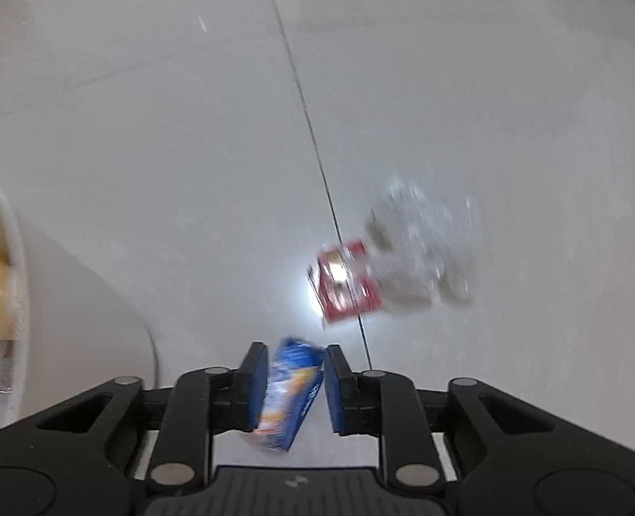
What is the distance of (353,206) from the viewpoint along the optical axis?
0.480 meters

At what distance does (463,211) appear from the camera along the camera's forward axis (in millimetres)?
407

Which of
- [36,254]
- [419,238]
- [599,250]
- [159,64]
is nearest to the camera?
[36,254]

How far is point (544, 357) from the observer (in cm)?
43.3

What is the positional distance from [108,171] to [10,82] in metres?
0.337

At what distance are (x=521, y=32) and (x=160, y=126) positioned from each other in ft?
2.036

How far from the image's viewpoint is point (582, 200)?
1.615 feet

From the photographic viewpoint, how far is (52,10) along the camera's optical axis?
584mm

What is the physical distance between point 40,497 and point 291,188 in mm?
458

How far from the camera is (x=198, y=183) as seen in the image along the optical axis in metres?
0.484

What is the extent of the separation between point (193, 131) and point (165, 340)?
0.885ft

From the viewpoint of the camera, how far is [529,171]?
1.645ft

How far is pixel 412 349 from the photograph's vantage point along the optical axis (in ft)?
1.428

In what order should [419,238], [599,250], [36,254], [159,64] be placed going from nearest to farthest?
[36,254] < [419,238] < [599,250] < [159,64]

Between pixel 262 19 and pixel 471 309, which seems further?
pixel 262 19

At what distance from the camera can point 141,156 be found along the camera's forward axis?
1.617 ft

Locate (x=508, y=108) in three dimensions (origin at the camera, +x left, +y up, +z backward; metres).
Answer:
(-0.282, 0.218, -0.529)

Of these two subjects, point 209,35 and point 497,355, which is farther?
point 209,35

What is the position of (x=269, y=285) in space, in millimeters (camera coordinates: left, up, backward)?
(53, -30, -452)

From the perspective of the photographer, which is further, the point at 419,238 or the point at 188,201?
the point at 188,201

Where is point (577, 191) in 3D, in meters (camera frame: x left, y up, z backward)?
(-0.371, 0.093, -0.496)

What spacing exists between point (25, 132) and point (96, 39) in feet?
0.661

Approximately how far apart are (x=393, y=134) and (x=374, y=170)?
60 millimetres
